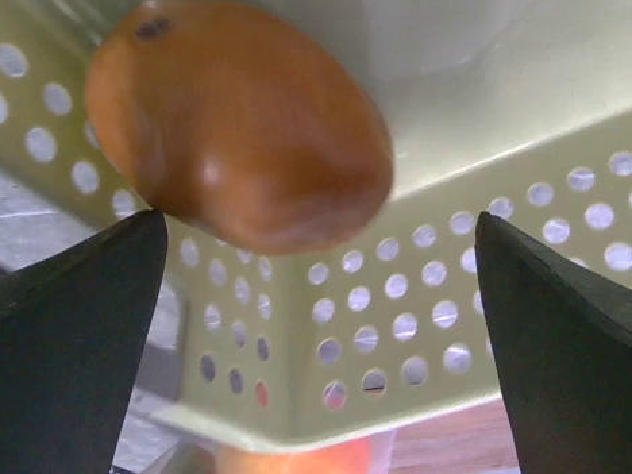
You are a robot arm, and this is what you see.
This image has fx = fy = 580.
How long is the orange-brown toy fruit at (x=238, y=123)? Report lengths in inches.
about 3.0 in
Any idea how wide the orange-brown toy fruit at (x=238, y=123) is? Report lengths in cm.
about 5.1 cm
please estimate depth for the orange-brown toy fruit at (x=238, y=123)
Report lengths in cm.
about 12.3 cm
